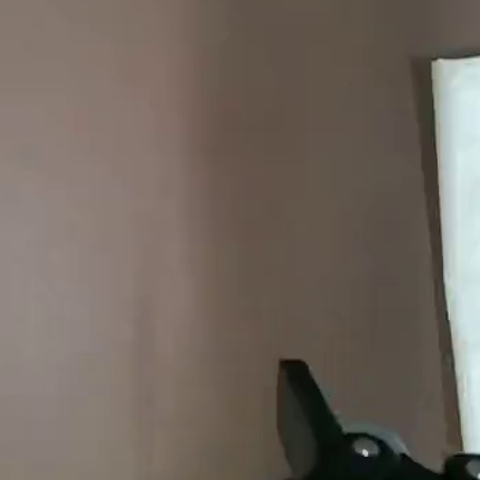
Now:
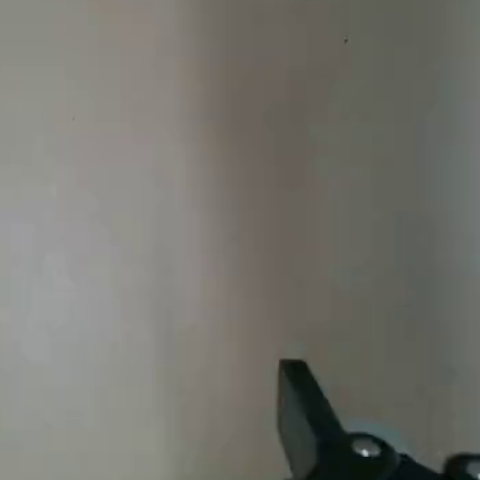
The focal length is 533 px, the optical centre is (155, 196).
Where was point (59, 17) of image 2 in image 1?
[85, 35]
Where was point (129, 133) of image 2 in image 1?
[142, 151]
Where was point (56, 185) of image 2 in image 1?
[68, 195]
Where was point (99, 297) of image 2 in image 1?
[100, 306]
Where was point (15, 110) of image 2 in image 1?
[35, 120]
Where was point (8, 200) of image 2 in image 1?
[21, 206]
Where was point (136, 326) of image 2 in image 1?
[134, 337]
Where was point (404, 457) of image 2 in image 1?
on the gripper
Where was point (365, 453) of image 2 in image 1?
on the gripper
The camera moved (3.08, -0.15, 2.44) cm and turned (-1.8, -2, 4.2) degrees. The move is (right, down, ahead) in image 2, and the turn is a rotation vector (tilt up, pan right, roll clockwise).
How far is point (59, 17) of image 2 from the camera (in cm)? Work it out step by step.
In image 1: (85, 35)
Lens distortion: small
Without the rotation = (85, 35) rotated by (1.8, 2, -4.2) degrees = (91, 22)
Parallax in x = 91 - 59 = 32 px
Pixels from centre = 91 - 155 = -64 px
Depth = (focal length * move right - pixels from centre * move ahead) / parallax = (533 * 3.08 - (-64) * 2.44) / 32 = (1641.64 - (-156.16)) / 32 = 1797.8 / 32 = 56.2 cm
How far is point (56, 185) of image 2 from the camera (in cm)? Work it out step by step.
In image 1: (68, 195)
Lens distortion: small
Without the rotation = (68, 195) rotated by (1.8, 2, -4.2) degrees = (87, 184)
Parallax in x = 87 - 56 = 31 px
Pixels from centre = 87 - 155 = -68 px
Depth = (focal length * move right - pixels from centre * move ahead) / parallax = (533 * 3.08 - (-68) * 2.44) / 31 = (1641.64 - (-165.92)) / 31 = 1807.56 / 31 = 58.3 cm
